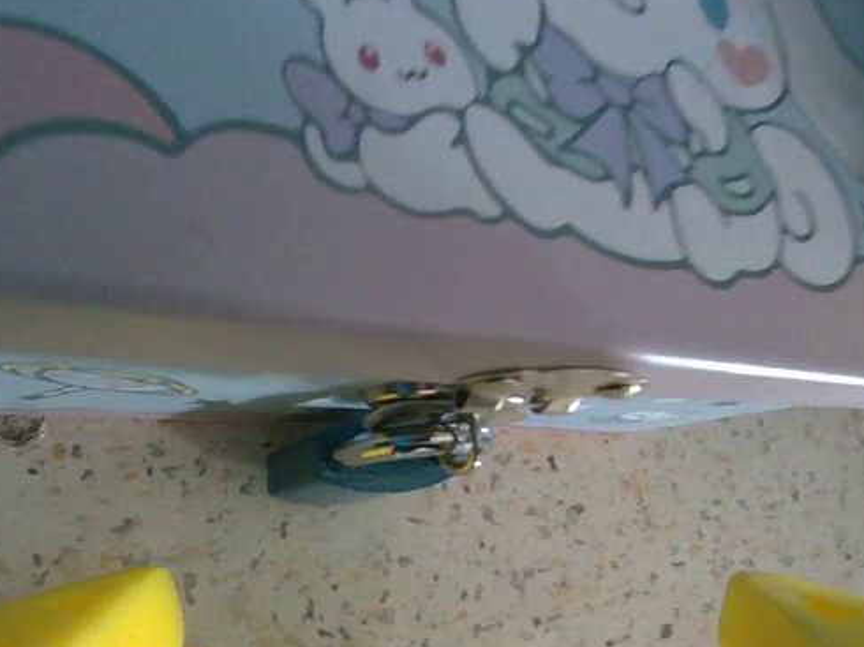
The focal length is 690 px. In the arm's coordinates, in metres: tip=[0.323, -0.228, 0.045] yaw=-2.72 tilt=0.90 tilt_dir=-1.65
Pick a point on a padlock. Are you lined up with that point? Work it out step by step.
Padlock: pixel (351, 461)
Spot straight below the gripper: (349, 594)
Gap right in the image ~ -0.015 m
Gap up in the image ~ 0.019 m
Image right, in the arm's axes = (cos(yaw), sin(yaw)) = (cos(-2.72), sin(-2.72)) = (-0.912, -0.409)
Image up, in the arm's axes = (-sin(yaw), cos(yaw)) = (0.409, -0.912)
Move = gap right * image right + gap up * image up = -0.015 * (-0.912, -0.409) + 0.019 * (0.409, -0.912) = (0.021, -0.011) m
Goal = tip + move = (0.323, -0.228) + (0.021, -0.011) = (0.344, -0.239) m
Distance to move = sqrt(0.021**2 + (-0.011)**2) = 0.024 m
Lined up (within 0.02 m)? 0.024 >= 0.02, so no
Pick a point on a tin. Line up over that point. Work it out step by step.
Tin: pixel (404, 268)
Spot straight below the gripper: (349, 594)
Gap right in the image ~ -0.029 m (measured in the arm's xy plane; from this camera angle, the point appears right of the landing spot)
Gap up in the image ~ 0.027 m
Image right, in the arm's axes = (cos(yaw), sin(yaw)) = (cos(-2.72), sin(-2.72)) = (-0.912, -0.409)
Image up, in the arm's axes = (-sin(yaw), cos(yaw)) = (0.409, -0.912)
Move = gap right * image right + gap up * image up = -0.029 * (-0.912, -0.409) + 0.027 * (0.409, -0.912) = (0.037, -0.013) m
Goal = tip + move = (0.323, -0.228) + (0.037, -0.013) = (0.360, -0.241) m
Distance to move = sqrt(0.037**2 + (-0.013)**2) = 0.039 m
Already lined up (within 0.02 m)? 0.039 >= 0.02, so no
